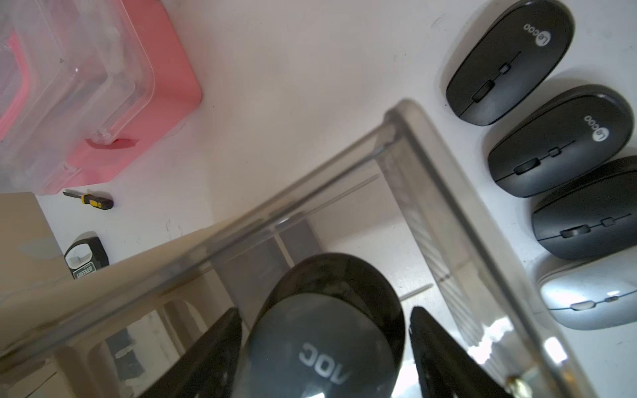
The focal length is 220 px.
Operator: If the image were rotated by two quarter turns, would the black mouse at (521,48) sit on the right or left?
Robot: left
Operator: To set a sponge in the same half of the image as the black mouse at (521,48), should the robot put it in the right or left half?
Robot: right
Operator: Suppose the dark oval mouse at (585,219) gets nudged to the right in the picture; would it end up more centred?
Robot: no
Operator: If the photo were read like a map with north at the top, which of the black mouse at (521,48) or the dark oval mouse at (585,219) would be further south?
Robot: the dark oval mouse
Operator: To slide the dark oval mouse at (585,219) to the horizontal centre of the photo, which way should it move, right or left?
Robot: left
